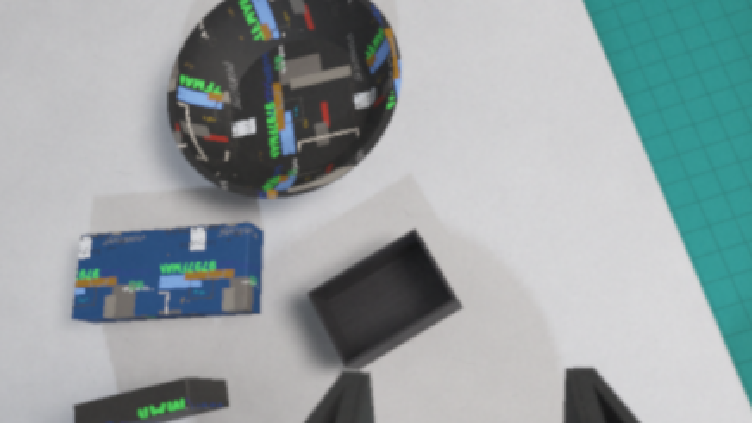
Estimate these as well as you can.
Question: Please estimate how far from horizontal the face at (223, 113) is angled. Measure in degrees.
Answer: 43

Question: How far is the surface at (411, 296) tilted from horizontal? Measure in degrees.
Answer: 0

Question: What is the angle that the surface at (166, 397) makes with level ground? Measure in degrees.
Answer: 0

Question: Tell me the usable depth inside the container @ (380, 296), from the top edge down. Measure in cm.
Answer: 2.6

